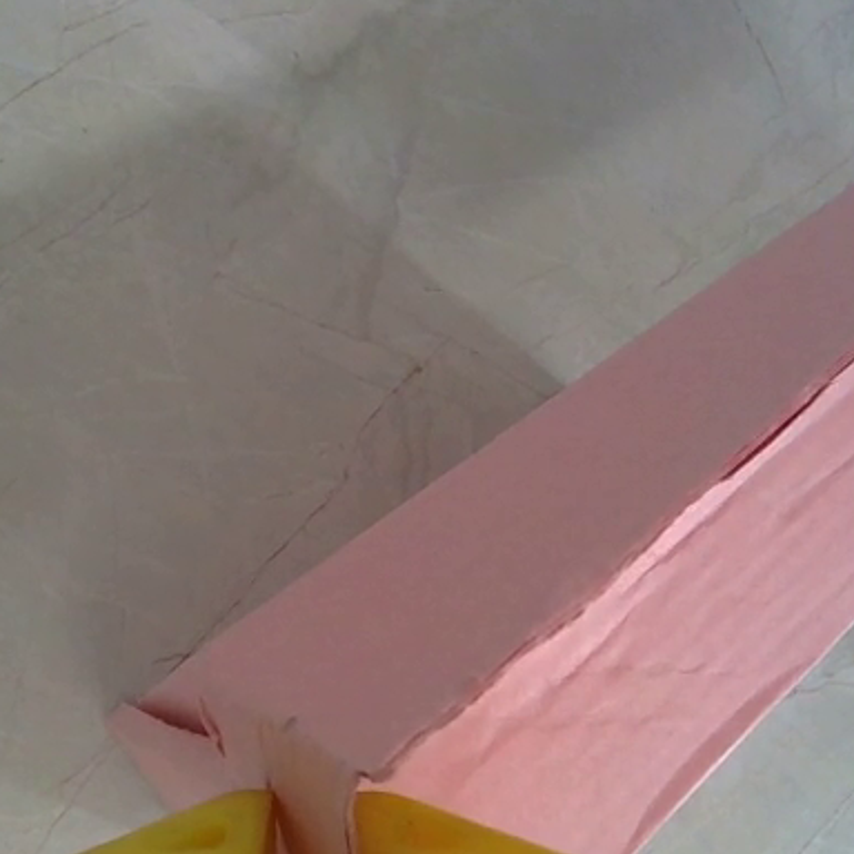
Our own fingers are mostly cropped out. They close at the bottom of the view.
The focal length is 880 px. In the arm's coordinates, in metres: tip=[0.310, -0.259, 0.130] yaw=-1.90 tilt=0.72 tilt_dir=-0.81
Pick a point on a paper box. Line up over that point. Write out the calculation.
Paper box: pixel (586, 530)
Spot straight below the gripper: (312, 840)
Offset right in the image ≈ 0.035 m
Offset up in the image ≈ 0.034 m
Image right, in the arm's axes = (cos(yaw), sin(yaw)) = (cos(-1.90), sin(-1.90)) = (-0.323, -0.946)
Image up, in the arm's axes = (-sin(yaw), cos(yaw)) = (0.946, -0.323)
Move = offset right × image right + offset up × image up = 0.035 × (-0.323, -0.946) + 0.034 × (0.946, -0.323) = (0.021, -0.044) m
Target = tip + move = (0.310, -0.259) + (0.021, -0.044) = (0.331, -0.303) m
Distance to move = √(0.021² + (-0.044)²) = 0.049 m
Lined up before the move (within 0.02 m)? 0.049 ≥ 0.02, so no
